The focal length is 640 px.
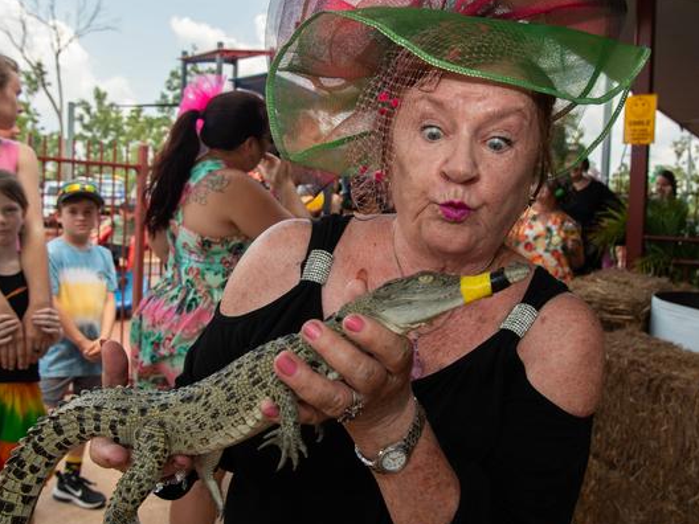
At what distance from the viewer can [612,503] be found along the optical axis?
3913 mm

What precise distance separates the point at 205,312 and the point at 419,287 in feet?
7.33

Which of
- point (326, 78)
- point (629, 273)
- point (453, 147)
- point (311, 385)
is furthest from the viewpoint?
point (629, 273)

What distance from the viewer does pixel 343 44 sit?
68.5 inches

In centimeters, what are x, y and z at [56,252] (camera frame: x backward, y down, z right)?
(-514, -8, -238)

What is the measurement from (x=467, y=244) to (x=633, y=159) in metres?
5.80

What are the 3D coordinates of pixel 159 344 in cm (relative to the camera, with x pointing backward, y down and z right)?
(-342, 44, -102)

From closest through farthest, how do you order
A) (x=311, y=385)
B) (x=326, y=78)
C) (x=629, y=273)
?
(x=311, y=385) < (x=326, y=78) < (x=629, y=273)

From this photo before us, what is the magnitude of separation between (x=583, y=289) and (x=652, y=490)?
179 centimetres

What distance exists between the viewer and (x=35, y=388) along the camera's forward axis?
12.0 ft

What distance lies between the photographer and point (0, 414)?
3451 mm

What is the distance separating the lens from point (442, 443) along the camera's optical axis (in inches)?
61.4

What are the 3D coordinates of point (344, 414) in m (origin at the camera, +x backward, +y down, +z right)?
(-1.23, 0.29, -0.01)

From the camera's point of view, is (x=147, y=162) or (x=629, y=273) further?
(x=147, y=162)

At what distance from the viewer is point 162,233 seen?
3855 mm

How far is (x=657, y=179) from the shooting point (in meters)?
11.4

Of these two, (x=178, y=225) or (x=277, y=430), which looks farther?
(x=178, y=225)

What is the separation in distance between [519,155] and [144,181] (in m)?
6.43

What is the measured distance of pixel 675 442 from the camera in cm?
335

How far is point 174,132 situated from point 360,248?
2.21 meters

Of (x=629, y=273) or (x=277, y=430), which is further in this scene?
(x=629, y=273)

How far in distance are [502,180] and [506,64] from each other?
0.85 feet

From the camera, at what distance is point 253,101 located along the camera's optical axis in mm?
3603
